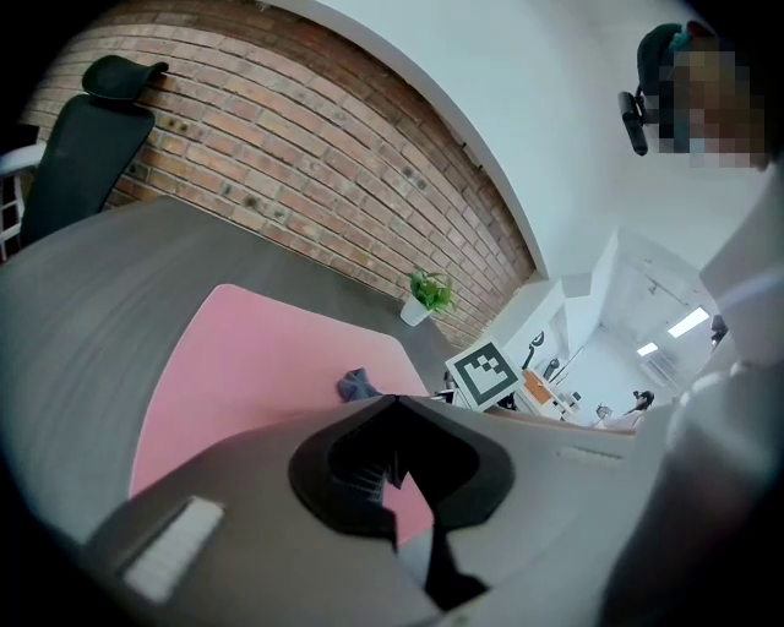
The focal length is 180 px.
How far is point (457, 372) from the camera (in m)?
0.18
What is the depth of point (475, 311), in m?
1.16
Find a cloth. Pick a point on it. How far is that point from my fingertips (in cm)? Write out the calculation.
Where the fingertips would meet: pixel (407, 394), depth ≈ 11.0 cm
Cloth: pixel (357, 385), depth ≈ 27.8 cm
Ahead = object depth - fingertip depth = 27.8 - 11.0 = 16.8 cm
Right of the fingertips ≈ -6.8 cm
Down from the fingertips ≈ 6.7 cm
Straight-line distance = sqrt(ahead^2 + right^2 + down^2) = sqrt(16.8^2 + (-6.8)^2 + 6.7^2) = 19.3 cm
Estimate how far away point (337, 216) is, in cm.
57.2
